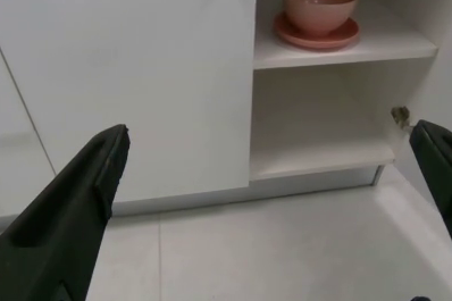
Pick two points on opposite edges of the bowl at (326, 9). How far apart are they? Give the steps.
Physical size ~ 12.3 cm
Edge pixels: (285, 9), (353, 9)
Apparent size = 353 - 285 = 68 px
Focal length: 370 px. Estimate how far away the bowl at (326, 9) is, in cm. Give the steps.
Distance = focal length * physical size / apparent size = 370 * 12.3 / 68 = 66.9 cm
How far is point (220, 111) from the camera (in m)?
0.663
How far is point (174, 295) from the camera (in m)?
0.727
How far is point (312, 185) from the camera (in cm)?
91.8
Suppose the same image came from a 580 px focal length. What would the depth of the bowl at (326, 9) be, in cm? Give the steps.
Distance = focal length * physical size / apparent size = 580 * 12.3 / 68 = 104.9 cm
